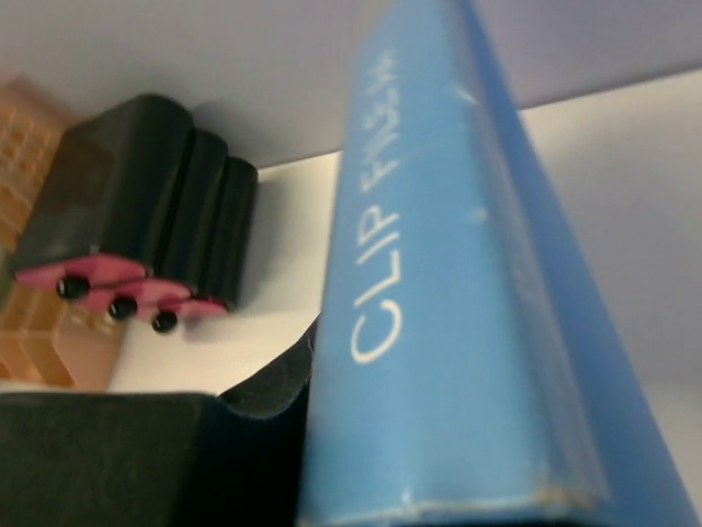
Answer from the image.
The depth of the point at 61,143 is 20 inches.
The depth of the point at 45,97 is 21 inches.
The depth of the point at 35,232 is 18 inches.
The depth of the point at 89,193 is 17 inches.
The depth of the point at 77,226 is 16 inches.
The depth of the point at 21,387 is 26 inches.
